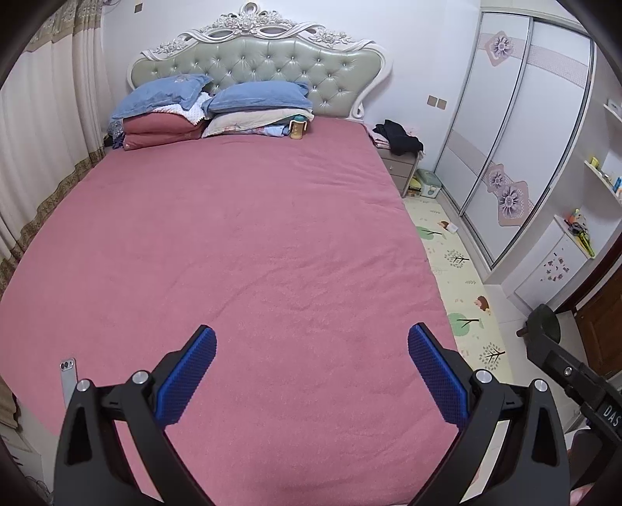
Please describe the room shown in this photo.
This is a bedroom with a large bed covered by a pink sheet, with pillows piled near an ornate tufted headboard. A long curtain hangs on the left, and a nightstand, a patterned floor mat and a white wardrobe are on the right. Two dark gripper fingers with blue pads reach in from the bottom of the view.
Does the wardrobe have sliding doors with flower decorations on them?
Yes, the white wardrobe doors have flower decorations on them.
Need depth of pixel (240, 420) from the camera. Use cm. No need to be exact. Reply in plain English.
40 cm or so.
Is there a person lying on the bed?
No, nobody is lying there.
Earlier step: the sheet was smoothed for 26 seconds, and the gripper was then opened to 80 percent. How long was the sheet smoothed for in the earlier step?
26 seconds
Okay, pixel (451, 199) versus the pink bed located at (233, 241): which one's closer to the camera? Reply in plain English.
Looks like the pink bed located at (233, 241).
